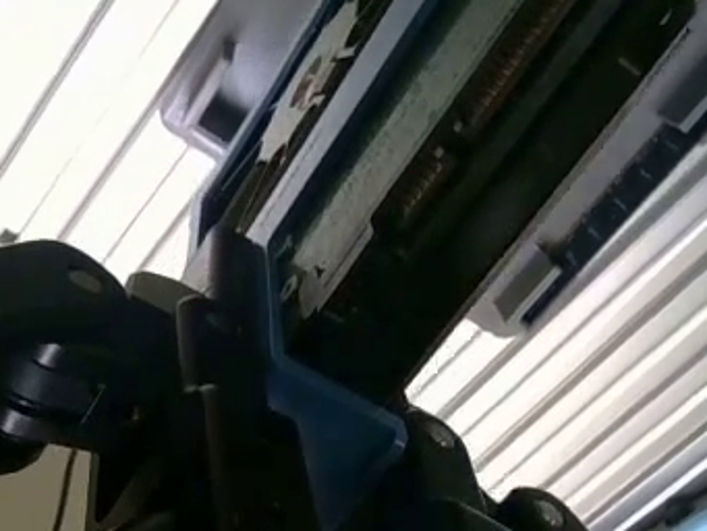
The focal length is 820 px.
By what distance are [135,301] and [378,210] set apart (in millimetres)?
44

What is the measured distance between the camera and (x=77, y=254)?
110mm

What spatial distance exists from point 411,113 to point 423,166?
1.3cm

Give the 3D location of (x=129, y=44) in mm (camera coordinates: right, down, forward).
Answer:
(-96, -95, 352)

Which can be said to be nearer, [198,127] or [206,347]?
[206,347]

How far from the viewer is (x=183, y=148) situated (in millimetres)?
373

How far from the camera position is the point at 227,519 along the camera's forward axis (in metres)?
0.075

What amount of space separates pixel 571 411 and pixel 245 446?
393mm

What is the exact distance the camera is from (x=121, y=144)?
1.209 feet

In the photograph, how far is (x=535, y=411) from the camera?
45.1cm

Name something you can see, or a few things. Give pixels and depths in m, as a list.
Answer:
- disk (423,110): 0.138 m

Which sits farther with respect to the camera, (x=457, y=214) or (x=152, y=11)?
(x=152, y=11)

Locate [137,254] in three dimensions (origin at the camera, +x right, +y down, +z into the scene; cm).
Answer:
(-10.4, -0.6, 39.1)

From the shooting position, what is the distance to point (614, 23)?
130 mm

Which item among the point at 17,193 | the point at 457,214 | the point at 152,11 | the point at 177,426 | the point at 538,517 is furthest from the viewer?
the point at 17,193

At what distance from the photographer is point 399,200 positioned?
134 mm

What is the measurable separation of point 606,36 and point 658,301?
326 mm

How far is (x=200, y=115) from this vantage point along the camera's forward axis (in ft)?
1.178
